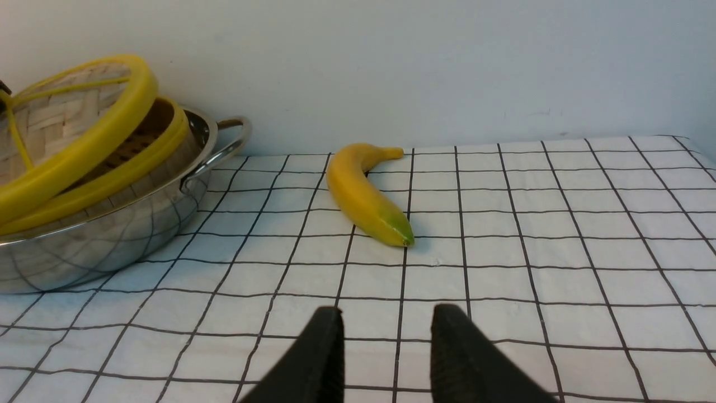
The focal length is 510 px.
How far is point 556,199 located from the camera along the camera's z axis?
0.472m

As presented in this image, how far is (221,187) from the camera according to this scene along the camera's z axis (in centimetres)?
55.1

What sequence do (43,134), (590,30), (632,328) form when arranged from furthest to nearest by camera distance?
1. (590,30)
2. (43,134)
3. (632,328)

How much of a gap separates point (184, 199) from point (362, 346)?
0.685 ft

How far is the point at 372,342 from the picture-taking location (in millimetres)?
338

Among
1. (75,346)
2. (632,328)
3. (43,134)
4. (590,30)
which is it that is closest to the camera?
(632,328)

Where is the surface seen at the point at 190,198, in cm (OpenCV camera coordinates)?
(-15.6, -1.0, 44.6)

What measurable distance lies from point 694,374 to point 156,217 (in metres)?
0.392

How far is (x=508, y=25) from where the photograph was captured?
0.511 metres

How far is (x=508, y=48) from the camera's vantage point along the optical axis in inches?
20.65

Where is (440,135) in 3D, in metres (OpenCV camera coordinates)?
(0.083, -0.087, 0.584)

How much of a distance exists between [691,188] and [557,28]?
199 mm

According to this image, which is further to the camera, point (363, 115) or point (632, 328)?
point (363, 115)

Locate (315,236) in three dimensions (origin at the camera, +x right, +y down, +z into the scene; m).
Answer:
(-0.048, 0.023, 0.455)

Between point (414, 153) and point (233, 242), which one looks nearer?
point (233, 242)

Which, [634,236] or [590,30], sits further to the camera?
[590,30]

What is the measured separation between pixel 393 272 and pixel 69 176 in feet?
0.810

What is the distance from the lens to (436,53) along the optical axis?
1.740 feet

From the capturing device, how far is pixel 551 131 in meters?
0.576

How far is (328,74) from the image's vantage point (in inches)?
21.54

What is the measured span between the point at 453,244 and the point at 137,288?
0.261 meters

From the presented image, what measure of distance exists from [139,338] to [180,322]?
0.029m

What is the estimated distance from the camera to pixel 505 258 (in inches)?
15.85
